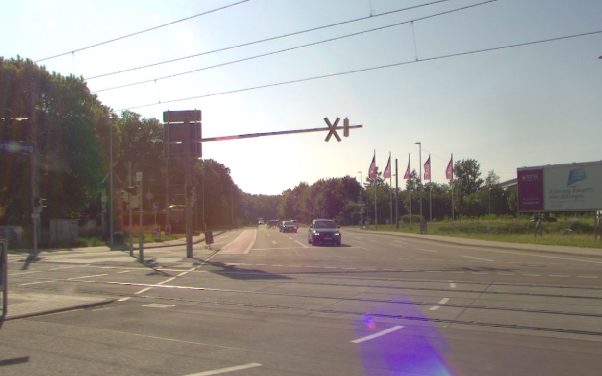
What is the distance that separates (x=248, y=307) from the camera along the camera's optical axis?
30.4 ft

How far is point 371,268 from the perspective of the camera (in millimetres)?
16032

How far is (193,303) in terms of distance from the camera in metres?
9.82

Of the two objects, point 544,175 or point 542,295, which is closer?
point 542,295

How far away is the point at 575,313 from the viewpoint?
822cm

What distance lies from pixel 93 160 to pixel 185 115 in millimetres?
35352

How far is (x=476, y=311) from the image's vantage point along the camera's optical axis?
8.55 metres

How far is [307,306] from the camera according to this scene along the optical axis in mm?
9290

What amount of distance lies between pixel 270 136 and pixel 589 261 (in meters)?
14.1

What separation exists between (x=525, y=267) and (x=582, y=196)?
30536mm

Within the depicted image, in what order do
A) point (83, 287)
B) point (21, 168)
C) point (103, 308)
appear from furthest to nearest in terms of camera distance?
point (21, 168) → point (83, 287) → point (103, 308)

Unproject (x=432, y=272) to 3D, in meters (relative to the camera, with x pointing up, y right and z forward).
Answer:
(-2.53, 4.09, 14.77)

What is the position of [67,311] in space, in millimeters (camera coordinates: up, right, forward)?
(-2191, -4316, 8850)

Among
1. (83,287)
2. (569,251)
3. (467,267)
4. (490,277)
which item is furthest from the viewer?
(569,251)

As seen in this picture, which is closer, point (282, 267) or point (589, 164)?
point (282, 267)

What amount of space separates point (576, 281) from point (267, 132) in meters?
14.4

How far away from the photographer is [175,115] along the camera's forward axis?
74.8ft

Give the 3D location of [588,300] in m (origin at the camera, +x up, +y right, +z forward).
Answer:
(-2.18, 5.77, 9.45)

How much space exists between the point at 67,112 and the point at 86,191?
8.75m

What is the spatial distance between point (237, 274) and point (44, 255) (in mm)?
14444

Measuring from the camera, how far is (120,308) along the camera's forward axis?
9105 millimetres

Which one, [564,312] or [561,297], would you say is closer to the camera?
[564,312]

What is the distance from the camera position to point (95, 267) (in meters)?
17.9
